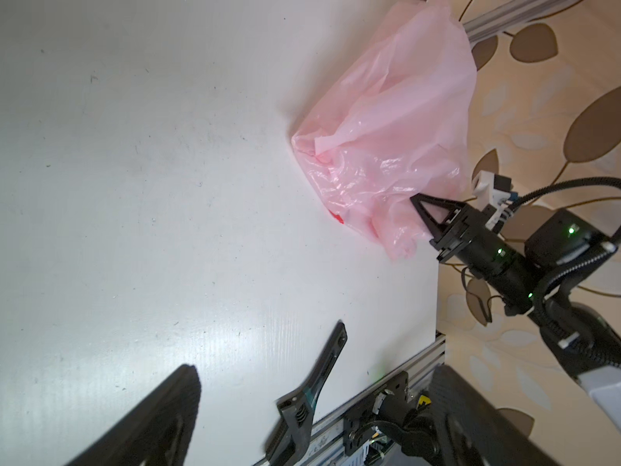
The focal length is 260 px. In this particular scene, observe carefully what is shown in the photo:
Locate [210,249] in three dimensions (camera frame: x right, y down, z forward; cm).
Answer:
(-10.5, 1.6, 27.5)

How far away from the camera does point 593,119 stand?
19.12 inches

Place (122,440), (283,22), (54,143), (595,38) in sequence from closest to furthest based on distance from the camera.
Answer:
(122,440), (54,143), (283,22), (595,38)

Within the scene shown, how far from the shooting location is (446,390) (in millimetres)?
83

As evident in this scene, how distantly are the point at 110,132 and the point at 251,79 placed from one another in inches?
5.98

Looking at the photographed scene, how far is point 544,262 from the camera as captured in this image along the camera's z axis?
27.9cm

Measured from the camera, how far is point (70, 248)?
0.206 metres

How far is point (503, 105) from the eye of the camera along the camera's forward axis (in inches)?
23.32

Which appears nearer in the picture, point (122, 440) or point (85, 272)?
point (122, 440)

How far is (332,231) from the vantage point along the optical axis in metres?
0.391

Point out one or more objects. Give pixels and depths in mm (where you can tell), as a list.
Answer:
- pale pink plastic bag (392, 133)
- black adjustable wrench (307, 399): 363 mm

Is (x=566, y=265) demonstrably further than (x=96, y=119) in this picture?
Yes

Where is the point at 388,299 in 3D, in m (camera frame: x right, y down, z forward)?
(0.151, 0.121, 0.502)

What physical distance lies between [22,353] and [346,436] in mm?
427

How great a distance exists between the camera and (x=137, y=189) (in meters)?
0.232

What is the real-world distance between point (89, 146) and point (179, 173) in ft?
0.216

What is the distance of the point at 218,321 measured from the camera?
28.5 centimetres

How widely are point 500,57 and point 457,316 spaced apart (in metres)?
0.598
